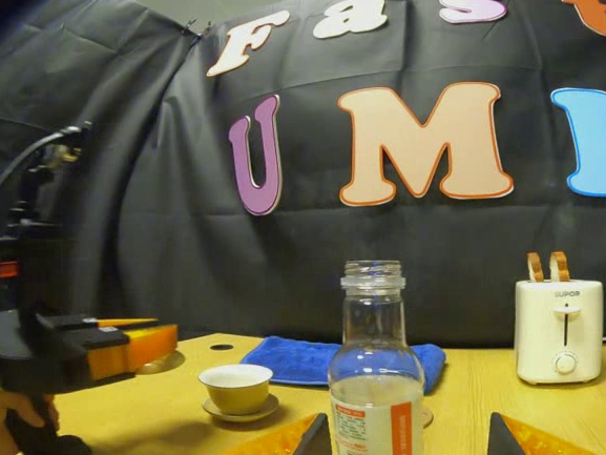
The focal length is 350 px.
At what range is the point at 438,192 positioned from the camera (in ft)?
2.04

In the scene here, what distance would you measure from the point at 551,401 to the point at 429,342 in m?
0.37

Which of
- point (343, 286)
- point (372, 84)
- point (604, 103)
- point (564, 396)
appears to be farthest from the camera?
point (372, 84)

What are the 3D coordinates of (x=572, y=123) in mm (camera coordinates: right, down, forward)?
(522, -278, 497)

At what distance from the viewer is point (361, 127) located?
0.72 meters

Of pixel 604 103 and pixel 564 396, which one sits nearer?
pixel 564 396

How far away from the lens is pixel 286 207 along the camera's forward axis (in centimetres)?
79.6

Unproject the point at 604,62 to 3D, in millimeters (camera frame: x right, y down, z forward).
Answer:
(638, -506, 463)

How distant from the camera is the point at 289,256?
0.78m

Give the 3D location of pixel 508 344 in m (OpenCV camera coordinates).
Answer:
(0.405, 0.266, 0.539)

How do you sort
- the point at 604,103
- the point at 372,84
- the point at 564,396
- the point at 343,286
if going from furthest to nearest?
the point at 372,84 → the point at 604,103 → the point at 564,396 → the point at 343,286

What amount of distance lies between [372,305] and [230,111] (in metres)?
0.93

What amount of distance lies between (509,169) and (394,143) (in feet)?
0.82

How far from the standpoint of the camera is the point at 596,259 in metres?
0.45

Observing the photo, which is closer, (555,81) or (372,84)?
(555,81)

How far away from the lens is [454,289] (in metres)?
0.59

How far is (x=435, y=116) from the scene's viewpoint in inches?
25.33

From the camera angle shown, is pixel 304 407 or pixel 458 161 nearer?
pixel 304 407

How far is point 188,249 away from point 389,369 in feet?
2.88

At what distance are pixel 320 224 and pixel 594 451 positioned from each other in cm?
67.5

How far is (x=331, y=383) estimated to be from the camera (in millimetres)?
180

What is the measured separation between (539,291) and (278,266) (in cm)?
58.0

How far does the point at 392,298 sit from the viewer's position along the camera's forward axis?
0.19 metres
